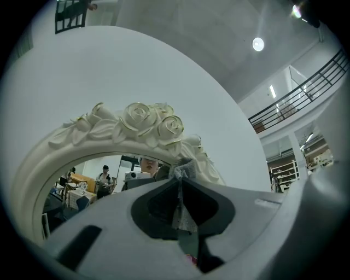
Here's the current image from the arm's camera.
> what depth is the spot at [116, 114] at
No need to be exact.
It's 10 centimetres away.
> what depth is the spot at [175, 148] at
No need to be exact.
It's 13 centimetres away.
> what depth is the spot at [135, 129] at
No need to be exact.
It's 11 centimetres away.
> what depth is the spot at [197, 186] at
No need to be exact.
It's 8 centimetres away.
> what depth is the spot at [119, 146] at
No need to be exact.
It's 10 centimetres away.
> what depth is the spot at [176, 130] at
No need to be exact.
It's 13 centimetres away.
